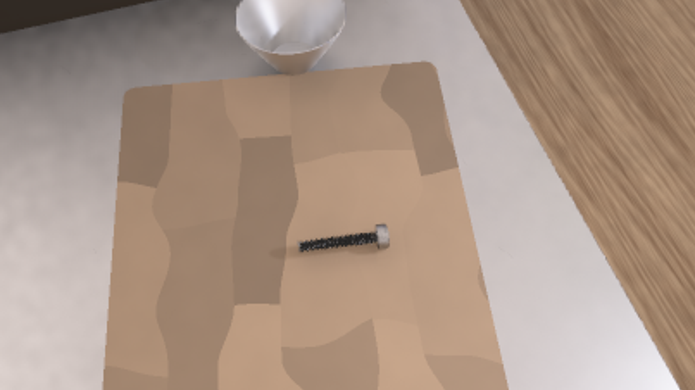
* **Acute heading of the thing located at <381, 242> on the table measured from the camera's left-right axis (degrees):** 8 degrees
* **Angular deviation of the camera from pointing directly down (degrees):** 38 degrees
